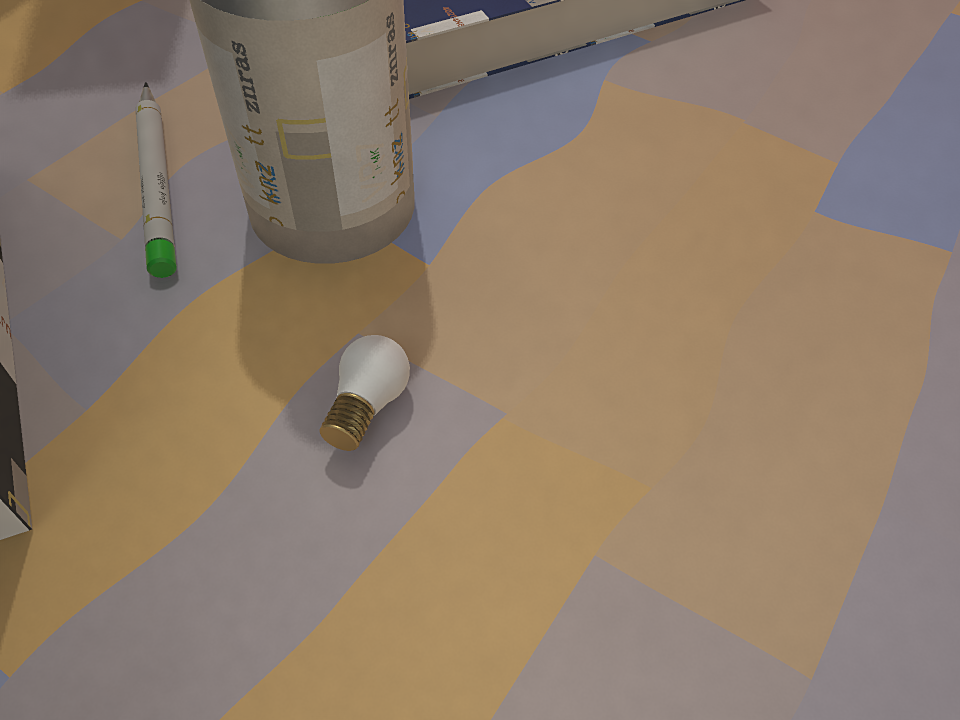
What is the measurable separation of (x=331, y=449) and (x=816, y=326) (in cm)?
15.9

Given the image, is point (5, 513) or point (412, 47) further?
point (412, 47)

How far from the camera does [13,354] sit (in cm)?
26.0

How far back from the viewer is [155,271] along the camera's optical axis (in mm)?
275

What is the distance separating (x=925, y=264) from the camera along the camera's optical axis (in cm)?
29.0

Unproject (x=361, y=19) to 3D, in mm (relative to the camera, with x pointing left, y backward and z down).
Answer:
(31, -222, -90)

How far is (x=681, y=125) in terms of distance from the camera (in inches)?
13.14

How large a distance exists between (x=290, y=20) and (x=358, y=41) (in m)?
0.02

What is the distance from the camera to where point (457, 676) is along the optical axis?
0.667 feet

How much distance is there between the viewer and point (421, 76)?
1.106 ft

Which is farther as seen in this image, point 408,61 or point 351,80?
point 408,61

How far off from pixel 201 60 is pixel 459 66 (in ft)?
0.36

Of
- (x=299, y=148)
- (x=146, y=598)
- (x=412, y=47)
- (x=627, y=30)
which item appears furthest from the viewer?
(x=627, y=30)

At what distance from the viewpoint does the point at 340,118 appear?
0.790ft

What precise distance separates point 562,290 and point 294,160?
95 mm

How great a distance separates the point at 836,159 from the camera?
1.059ft

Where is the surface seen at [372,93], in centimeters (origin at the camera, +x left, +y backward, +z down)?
(3.1, -24.1, -7.7)
